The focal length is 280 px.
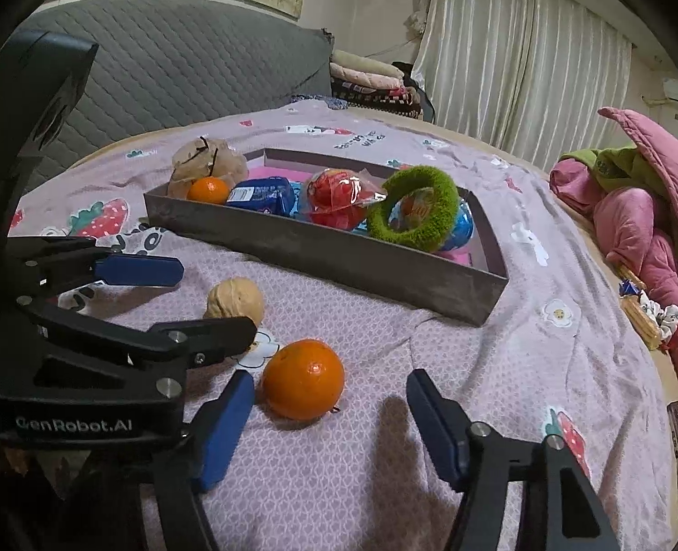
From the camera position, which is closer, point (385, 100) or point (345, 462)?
point (345, 462)

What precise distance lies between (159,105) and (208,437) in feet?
3.095

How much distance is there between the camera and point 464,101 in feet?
6.792

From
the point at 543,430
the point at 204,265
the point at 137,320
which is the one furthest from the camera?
the point at 204,265

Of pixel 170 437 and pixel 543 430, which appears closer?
pixel 170 437

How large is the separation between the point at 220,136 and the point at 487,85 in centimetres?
255.2

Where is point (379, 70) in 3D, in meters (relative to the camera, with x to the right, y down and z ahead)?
(0.282, -1.414, 1.512)

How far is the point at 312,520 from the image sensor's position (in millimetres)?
72

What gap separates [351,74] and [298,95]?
0.600 meters

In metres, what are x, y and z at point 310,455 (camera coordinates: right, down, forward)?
(-0.011, 0.072, 0.095)

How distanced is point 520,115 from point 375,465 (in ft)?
9.542

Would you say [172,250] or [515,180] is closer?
[172,250]

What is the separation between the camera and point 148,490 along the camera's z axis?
6.7 centimetres

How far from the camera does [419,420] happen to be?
0.091 metres

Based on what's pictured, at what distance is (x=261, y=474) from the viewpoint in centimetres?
8.4

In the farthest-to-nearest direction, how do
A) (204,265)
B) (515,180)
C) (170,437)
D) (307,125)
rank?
(307,125), (515,180), (204,265), (170,437)

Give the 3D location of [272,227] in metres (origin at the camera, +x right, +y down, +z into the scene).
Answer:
(-0.043, -0.032, 0.177)

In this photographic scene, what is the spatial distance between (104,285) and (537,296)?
366mm

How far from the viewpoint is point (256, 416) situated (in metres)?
0.106

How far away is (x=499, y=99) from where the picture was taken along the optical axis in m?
1.870

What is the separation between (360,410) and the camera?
11.6 centimetres

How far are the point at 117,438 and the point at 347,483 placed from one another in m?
0.084

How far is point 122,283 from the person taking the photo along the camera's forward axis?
0.413 ft
